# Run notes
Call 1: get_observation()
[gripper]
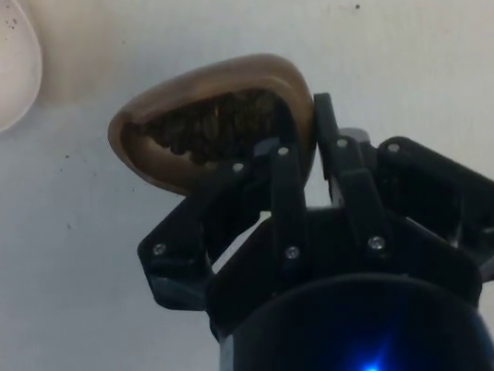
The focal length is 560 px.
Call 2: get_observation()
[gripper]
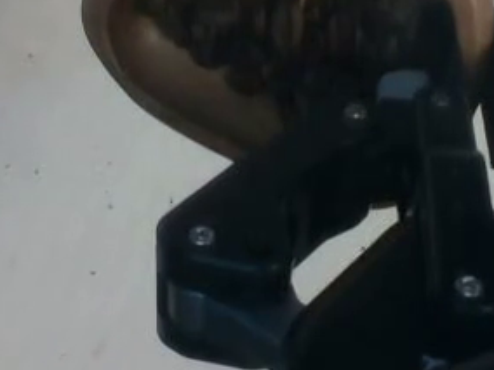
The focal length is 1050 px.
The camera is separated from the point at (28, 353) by 51 cm.
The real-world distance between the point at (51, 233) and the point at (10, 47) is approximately 9 cm.
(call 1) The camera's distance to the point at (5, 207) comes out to 47 cm.
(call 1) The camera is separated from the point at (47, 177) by 46 cm.
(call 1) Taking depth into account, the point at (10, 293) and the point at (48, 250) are 7 cm apart.
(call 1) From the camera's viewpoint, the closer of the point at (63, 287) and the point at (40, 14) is the point at (40, 14).
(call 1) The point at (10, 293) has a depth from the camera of 52 cm.
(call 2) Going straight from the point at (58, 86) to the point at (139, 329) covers 14 cm.
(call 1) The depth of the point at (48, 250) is 50 cm.
